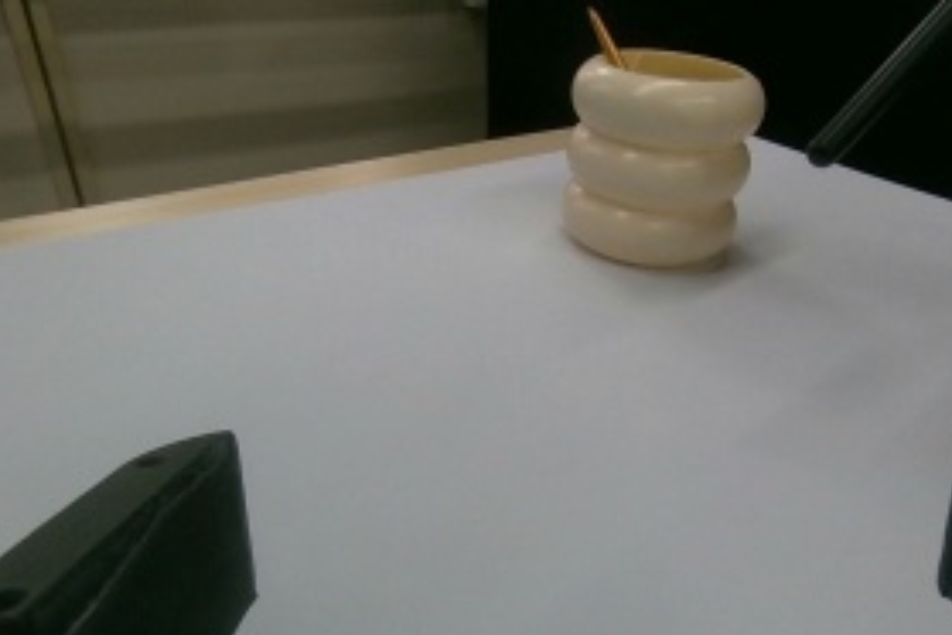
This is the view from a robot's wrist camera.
Query: I'm curious how wide the cream ringed holder cup at (670, 110) is.
[A] 0.059m [B] 0.098m
Result: [B]
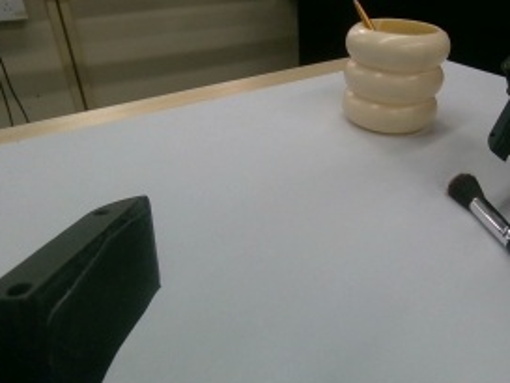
Query: I'm curious how wide the cream holder at (400, 51) is.
[A] 0.149m [B] 0.099m
Result: [B]
